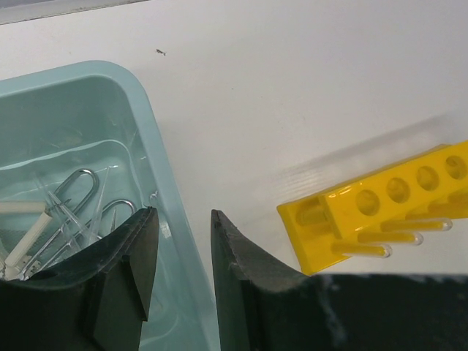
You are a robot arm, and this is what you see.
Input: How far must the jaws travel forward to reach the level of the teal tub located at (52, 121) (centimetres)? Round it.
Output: 10cm
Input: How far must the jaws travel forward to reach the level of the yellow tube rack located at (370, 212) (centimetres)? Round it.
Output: 7cm
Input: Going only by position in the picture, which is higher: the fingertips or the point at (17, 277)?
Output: The fingertips
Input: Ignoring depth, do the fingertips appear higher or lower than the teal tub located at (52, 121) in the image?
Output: Lower
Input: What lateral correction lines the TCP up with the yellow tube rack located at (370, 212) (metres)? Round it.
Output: Right by 0.15m
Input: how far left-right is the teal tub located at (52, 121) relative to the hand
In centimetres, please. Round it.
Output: Left by 10cm
